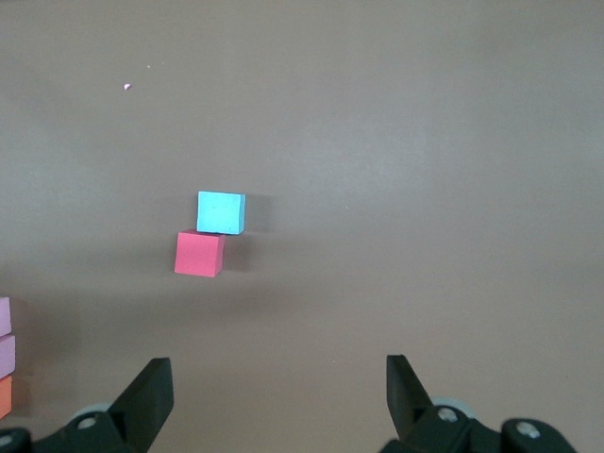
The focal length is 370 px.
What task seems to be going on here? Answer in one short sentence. The gripper seems to be picking up or arranging coloured blocks.
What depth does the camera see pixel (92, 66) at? I'd estimate 564 mm.
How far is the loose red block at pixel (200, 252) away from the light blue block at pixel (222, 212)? Around 66 mm.
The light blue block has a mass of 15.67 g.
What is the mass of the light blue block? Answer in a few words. 15.67 g
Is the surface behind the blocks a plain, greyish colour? Yes, it is.
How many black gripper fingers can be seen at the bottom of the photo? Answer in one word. Two
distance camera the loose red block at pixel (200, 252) Depth: 532 mm.
